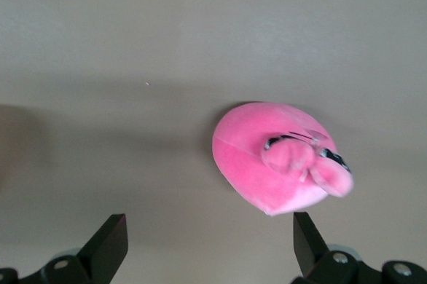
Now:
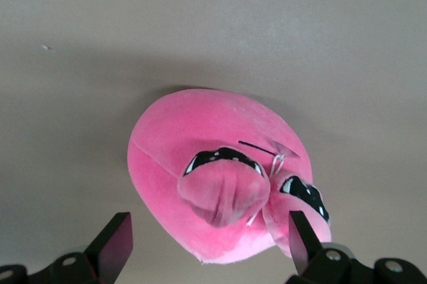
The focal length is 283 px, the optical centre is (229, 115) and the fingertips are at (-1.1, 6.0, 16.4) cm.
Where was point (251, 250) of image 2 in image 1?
[304, 199]
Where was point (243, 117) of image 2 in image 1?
[288, 117]
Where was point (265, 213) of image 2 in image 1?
[312, 169]
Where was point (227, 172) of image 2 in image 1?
[291, 146]
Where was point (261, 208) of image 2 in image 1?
[310, 168]
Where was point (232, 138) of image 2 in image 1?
[285, 130]
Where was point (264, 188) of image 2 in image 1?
[312, 153]
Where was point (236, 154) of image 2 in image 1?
[293, 137]
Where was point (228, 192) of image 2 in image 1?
[294, 154]
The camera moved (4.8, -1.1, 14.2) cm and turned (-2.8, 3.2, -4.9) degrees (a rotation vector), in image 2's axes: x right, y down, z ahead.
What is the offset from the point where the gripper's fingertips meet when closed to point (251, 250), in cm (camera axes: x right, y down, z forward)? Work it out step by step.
Same point in image 1: (304, 199)
Lens distortion: small
Corrected for the turn = (304, 199) rotated by (2.8, -3.2, 4.9) degrees = (280, 188)
Disparity in y = 188 − 250 = -62 px
Pixels from centre = 188 − 115 = 73 px
Depth = (focal length × move down − pixels from centre × move ahead) / disparity = (283 × (-1.1) − 73 × 14.2) / (-62) = (-311.3 − 1036.6) / (-62) = -1347.9 / (-62) = 21.7 cm
Right of the camera = (x − centre x) × depth / focal length = (251 − 229) × 21.7 / 283 = 1.7 cm
Down from the camera = (y − centre y) × depth / focal length = (250 − 115) × 21.7 / 283 = 10.4 cm
From the fingertips = (right, down, depth) − fingertips = (1.7, 10.4, 21.7) − (-1.1, 6.0, 16.4) = (2.8, 4.4, 5.3) cm
Between the fingers? no
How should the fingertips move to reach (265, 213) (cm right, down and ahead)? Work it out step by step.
Same point in image 1: (312, 169)
Lens distortion: small
Corrected for the turn = (312, 169) rotated by (2.8, -3.2, 4.9) degrees = (290, 160)
Disparity in y = 160 − 213 = -53 px
Pixels from centre = 160 − 115 = 45 px
Depth = (focal length × move down − pixels from centre × move ahead) / disparity = (283 × (-1.1) − 45 × 14.2) / (-53) = (-311.3 − 639) / (-53) = -950.3 / (-53) = 17.9 cm
Right of the camera = (x − centre x) × depth / focal length = (265 − 229) × 17.9 / 283 = 2.3 cm
Down from the camera = (y − centre y) × depth / focal length = (213 − 115) × 17.9 / 283 = 6.2 cm
From the fingertips = (right, down, depth) − fingertips = (2.3, 6.2, 17.9) − (-1.1, 6.0, 16.4) = (3.4, 0.2, 1.5) cm
Between the fingers? maybe
